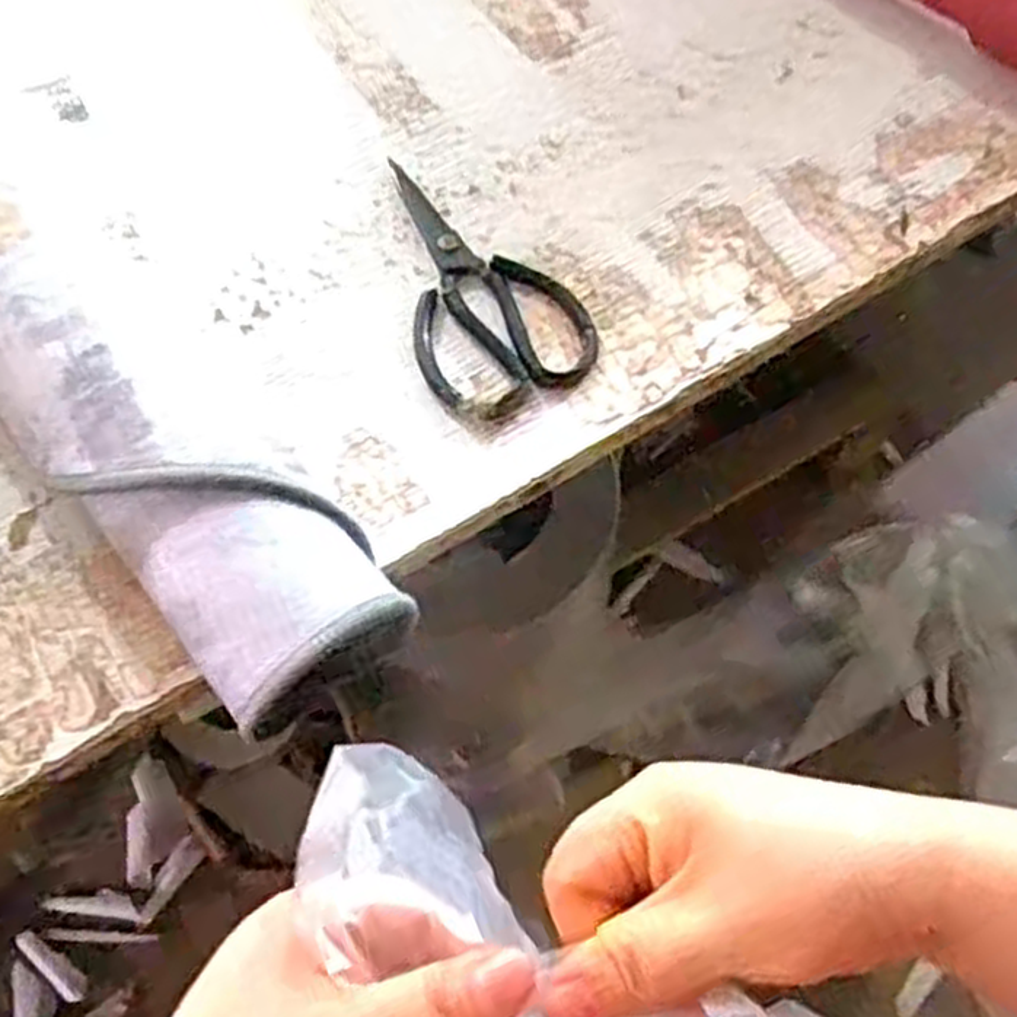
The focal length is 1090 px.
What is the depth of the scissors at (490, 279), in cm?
66.9
